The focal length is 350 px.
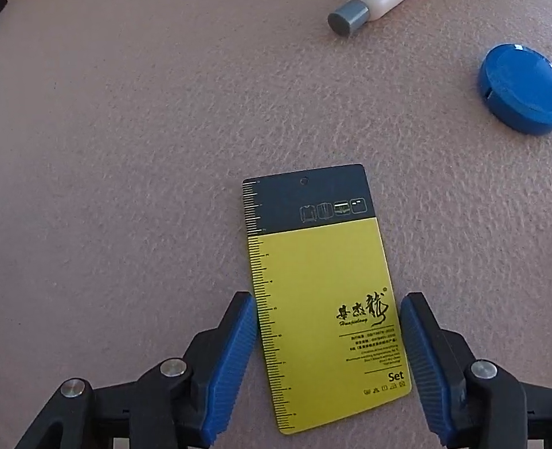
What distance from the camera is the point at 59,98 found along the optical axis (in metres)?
0.191

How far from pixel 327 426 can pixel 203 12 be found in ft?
0.744

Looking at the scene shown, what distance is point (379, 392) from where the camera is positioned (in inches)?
4.46

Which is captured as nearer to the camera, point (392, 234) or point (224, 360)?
point (224, 360)

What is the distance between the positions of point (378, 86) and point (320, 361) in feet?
0.401

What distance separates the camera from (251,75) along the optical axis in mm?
165

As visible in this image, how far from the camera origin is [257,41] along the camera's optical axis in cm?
17.2

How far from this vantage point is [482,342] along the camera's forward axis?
0.113 metres

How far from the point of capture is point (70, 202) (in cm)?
16.3

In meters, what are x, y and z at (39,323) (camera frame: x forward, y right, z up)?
(0.148, -0.124, -0.051)

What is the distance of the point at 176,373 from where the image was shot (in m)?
0.080

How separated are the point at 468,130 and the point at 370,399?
121 millimetres

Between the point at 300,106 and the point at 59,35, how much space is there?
0.729ft

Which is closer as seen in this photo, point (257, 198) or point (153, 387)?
point (153, 387)

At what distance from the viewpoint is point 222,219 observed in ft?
0.477

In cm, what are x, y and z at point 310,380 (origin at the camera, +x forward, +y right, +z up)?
(11.8, 1.1, -5.6)

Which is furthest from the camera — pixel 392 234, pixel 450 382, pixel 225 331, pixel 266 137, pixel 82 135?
pixel 82 135

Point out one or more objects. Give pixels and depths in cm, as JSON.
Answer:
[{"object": "blue round case", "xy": [527, 90], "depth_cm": 12.4}]
